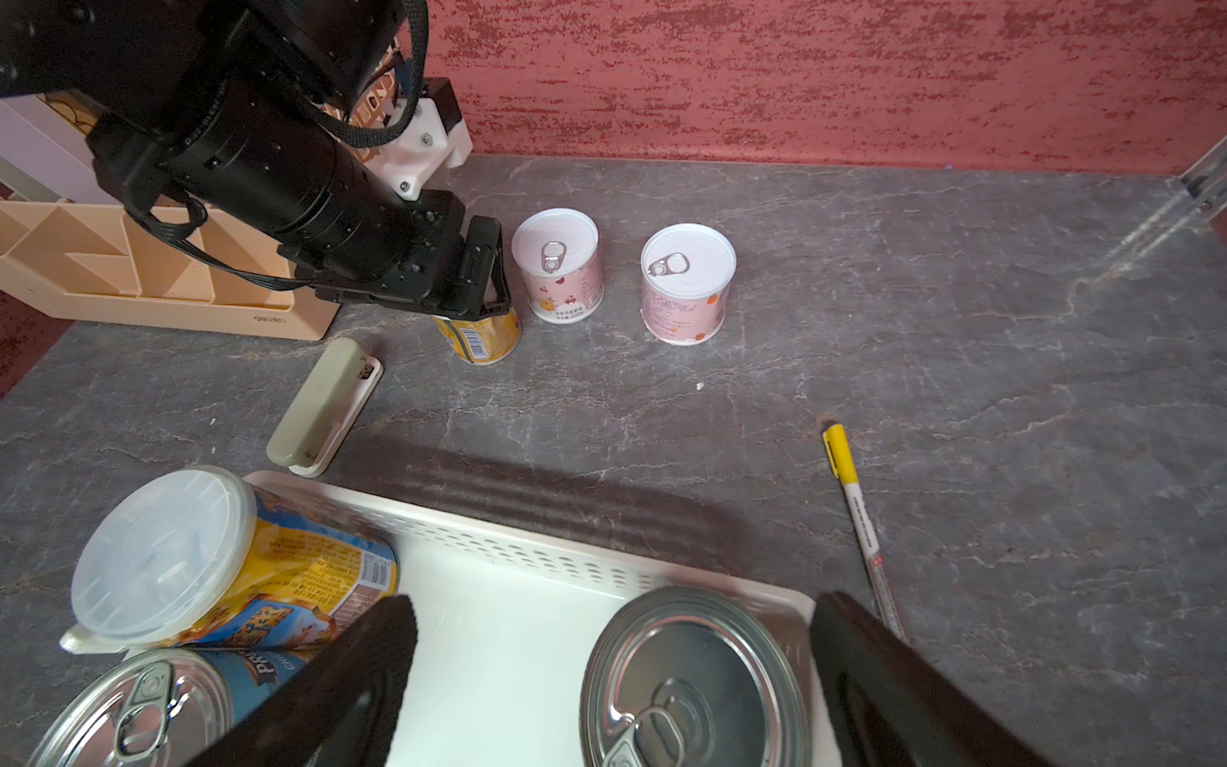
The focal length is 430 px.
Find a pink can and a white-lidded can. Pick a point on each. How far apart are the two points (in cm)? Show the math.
Pink can: pixel (687, 262), depth ≈ 34.6 cm
White-lidded can: pixel (556, 241), depth ≈ 37.0 cm
Gap in the image plane ≈ 11.1 cm
Depth gap = 37.0 − 34.6 = 2.4 cm
Total distance = √(gap in the image plane² + depth gap²) = √(11.1² + 2.4²) = 11.4 cm
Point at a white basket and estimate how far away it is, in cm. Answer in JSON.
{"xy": [517, 597], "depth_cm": 28.9}
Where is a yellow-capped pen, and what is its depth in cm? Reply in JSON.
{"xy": [837, 438], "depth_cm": 31.6}
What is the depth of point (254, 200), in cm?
18.8
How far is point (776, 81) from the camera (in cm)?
45.2
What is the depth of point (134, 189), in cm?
16.9
